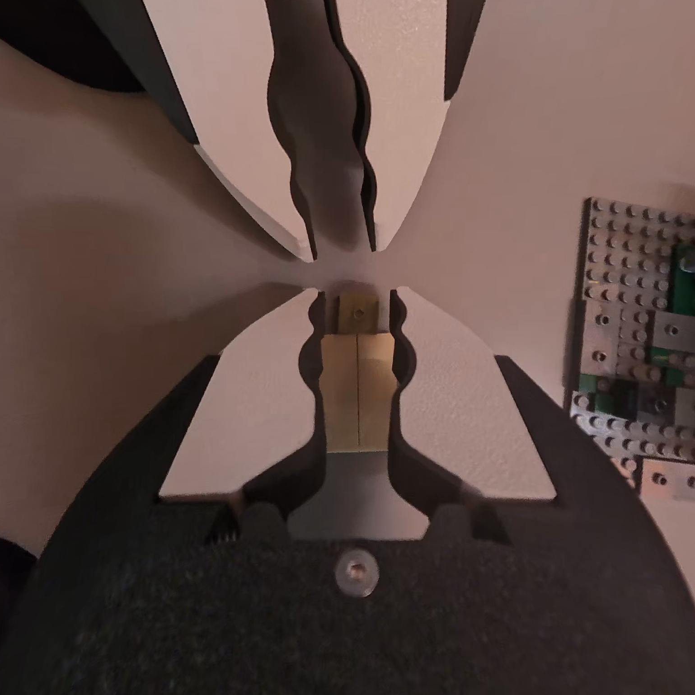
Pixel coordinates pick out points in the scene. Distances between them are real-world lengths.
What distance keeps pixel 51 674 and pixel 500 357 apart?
0.094 meters

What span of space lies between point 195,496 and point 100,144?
160mm

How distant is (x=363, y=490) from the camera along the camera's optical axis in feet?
0.525

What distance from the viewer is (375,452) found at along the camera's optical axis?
0.160 metres

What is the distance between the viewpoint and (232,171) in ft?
0.342

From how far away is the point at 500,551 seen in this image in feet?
0.176

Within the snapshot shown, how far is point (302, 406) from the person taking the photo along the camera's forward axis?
3.19 inches

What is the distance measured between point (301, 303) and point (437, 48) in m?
0.078

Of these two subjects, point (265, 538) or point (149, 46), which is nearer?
point (265, 538)

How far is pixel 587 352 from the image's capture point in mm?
156

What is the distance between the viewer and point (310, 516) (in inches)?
6.28

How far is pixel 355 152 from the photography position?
15.5 centimetres

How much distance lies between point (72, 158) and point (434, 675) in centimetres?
20.1

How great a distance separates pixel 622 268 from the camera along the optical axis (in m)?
0.159

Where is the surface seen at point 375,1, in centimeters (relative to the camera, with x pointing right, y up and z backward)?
(0.6, 8.0, -7.7)

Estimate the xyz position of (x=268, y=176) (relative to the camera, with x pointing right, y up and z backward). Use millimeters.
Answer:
(-24, 52, -107)

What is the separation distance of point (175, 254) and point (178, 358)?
0.143ft

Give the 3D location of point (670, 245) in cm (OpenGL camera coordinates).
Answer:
(14.8, 4.7, -15.9)

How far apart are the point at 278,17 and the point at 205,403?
17.4cm

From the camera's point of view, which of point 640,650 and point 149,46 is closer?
point 640,650
